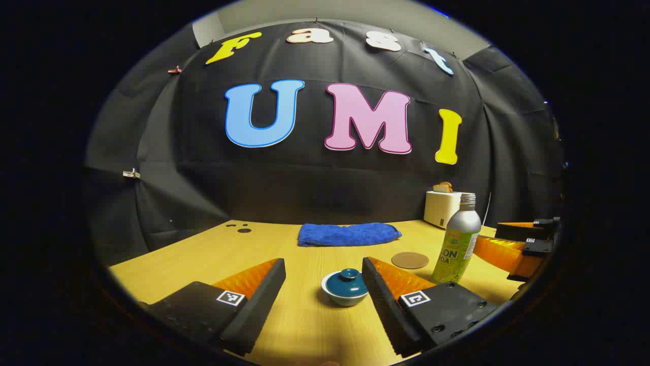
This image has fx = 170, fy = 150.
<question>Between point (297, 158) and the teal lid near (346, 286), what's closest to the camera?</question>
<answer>That's the teal lid near (346, 286).</answer>
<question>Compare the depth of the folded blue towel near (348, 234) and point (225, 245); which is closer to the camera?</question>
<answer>Closer: point (225, 245)</answer>
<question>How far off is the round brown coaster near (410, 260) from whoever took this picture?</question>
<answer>Somewhere near 320 millimetres.</answer>
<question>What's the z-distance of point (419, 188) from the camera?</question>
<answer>668 millimetres or so.</answer>
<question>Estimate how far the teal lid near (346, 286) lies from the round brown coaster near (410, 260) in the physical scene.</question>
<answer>Around 245 millimetres, point to point.</answer>
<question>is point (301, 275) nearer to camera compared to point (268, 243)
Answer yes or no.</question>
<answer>Yes</answer>
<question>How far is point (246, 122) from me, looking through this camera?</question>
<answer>Roughly 525 millimetres.</answer>
